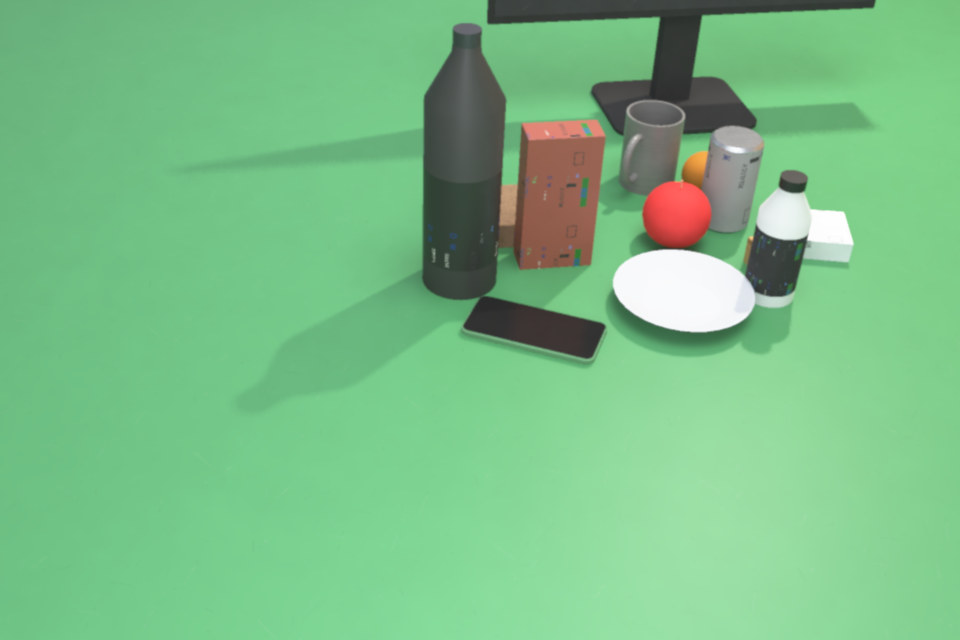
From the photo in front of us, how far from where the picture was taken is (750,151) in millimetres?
1392

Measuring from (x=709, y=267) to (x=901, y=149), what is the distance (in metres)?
0.48

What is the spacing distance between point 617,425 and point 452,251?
279mm

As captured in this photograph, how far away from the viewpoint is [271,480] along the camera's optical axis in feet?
3.56

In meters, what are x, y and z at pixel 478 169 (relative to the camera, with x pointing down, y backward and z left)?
(-0.161, -1.227, 0.002)

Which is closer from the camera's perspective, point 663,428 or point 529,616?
point 529,616

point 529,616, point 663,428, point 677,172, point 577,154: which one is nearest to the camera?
point 529,616

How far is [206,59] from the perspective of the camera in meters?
1.82

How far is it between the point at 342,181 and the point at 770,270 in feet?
1.89

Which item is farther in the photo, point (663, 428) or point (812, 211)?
point (812, 211)

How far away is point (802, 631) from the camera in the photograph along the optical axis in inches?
37.99

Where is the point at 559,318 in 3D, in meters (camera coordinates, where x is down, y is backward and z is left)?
(-0.002, -1.292, -0.089)

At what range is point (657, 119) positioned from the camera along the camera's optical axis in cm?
154.4

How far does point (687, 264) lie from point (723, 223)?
0.11m

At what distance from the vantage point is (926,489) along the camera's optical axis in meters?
1.11

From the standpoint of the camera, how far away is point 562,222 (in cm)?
134.9

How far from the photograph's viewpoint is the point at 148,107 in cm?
168.4
